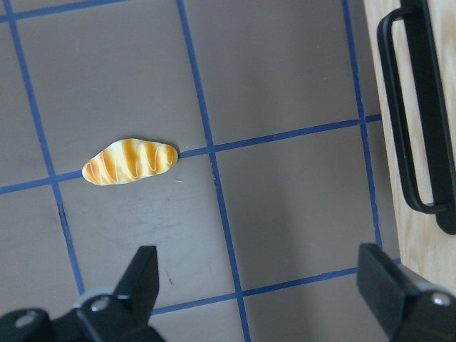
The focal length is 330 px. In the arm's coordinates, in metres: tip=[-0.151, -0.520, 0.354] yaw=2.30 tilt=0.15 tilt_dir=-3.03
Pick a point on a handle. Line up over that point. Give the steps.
Handle: at (414, 12)
Where the gripper would land: (226, 176)
Gap right in the image ~ 0.162 m
Gap up in the image ~ 0.165 m
Image right, in the arm's axes = (cos(yaw), sin(yaw)) = (cos(2.30), sin(2.30)) = (-0.666, 0.746)
Image up, in the arm's axes = (-sin(yaw), cos(yaw)) = (-0.746, -0.666)
Move = gap right * image right + gap up * image up = 0.162 * (-0.666, 0.746) + 0.165 * (-0.746, -0.666) = (-0.231, 0.011) m
Goal = tip + move = (-0.151, -0.520) + (-0.231, 0.011) = (-0.382, -0.509) m
Distance to move = sqrt((-0.231)**2 + 0.011**2) = 0.231 m
Lined up already (within 0.02 m)? 0.231 >= 0.02, so no
